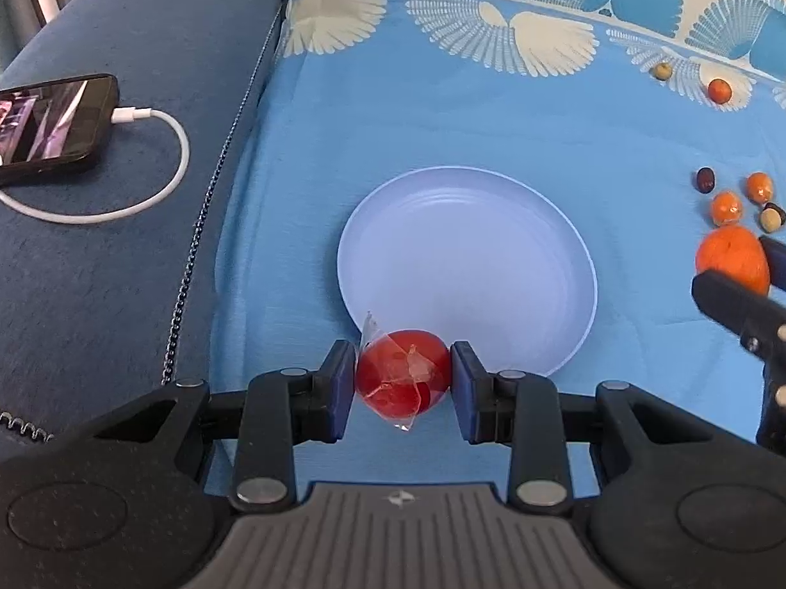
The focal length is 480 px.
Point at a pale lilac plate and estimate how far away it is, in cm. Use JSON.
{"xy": [469, 219], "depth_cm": 39.9}
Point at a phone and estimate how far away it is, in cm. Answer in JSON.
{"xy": [8, 136], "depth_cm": 19.4}
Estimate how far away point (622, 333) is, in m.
0.353
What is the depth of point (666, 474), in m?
0.059
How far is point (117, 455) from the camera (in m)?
0.060
